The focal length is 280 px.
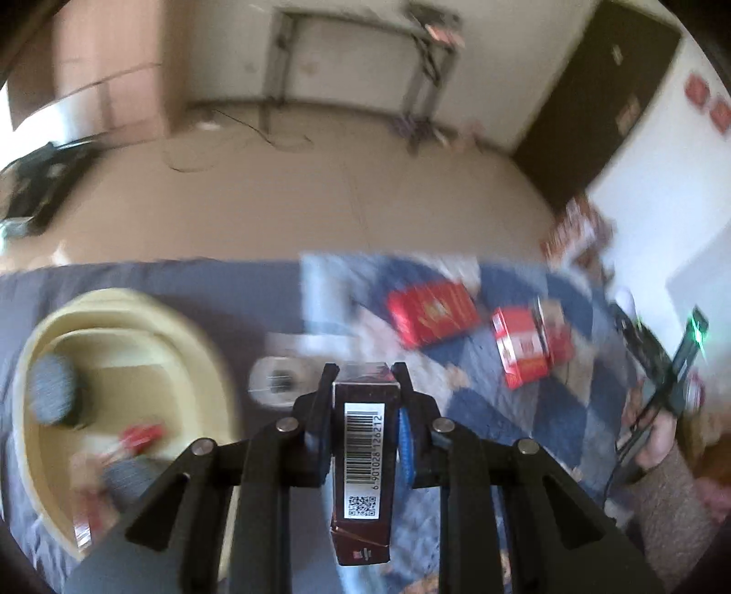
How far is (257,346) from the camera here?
0.626ft

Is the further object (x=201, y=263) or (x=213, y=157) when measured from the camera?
(x=213, y=157)

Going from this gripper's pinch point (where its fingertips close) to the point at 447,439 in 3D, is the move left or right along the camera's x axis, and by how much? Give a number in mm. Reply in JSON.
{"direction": "right", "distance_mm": 23}

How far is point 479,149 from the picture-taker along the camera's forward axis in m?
1.452

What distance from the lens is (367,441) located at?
0.273 feet

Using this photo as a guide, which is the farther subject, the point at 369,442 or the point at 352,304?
the point at 352,304

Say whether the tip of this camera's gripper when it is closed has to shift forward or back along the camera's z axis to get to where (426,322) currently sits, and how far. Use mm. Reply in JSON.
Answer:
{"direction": "forward", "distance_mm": 82}

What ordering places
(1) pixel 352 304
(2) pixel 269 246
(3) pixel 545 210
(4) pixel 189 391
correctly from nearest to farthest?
1. (4) pixel 189 391
2. (1) pixel 352 304
3. (2) pixel 269 246
4. (3) pixel 545 210

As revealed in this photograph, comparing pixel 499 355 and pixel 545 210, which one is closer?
pixel 499 355

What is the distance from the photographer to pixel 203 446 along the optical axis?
0.062 metres

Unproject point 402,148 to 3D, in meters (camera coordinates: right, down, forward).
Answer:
(0.183, -0.726, 1.186)

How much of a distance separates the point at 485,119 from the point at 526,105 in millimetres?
411

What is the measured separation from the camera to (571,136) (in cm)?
117.9

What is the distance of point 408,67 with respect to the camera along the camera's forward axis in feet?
4.110

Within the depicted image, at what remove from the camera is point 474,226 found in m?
1.040

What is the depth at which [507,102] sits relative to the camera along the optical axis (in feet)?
4.960

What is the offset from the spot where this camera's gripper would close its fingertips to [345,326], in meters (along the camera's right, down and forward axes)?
(-0.014, -0.016, 0.079)

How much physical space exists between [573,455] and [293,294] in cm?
32.6

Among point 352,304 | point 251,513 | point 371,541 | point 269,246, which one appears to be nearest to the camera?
point 251,513

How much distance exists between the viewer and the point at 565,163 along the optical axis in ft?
4.231

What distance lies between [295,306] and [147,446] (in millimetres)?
160

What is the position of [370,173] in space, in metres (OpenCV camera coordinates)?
(0.026, -0.503, 1.023)

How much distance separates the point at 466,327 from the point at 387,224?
2.401 ft

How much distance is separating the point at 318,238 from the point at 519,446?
79.8cm

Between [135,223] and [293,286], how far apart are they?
2.828 ft

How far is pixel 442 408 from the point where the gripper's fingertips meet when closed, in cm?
10.2

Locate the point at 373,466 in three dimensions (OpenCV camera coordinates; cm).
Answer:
(0.3, 5.5, 8.2)
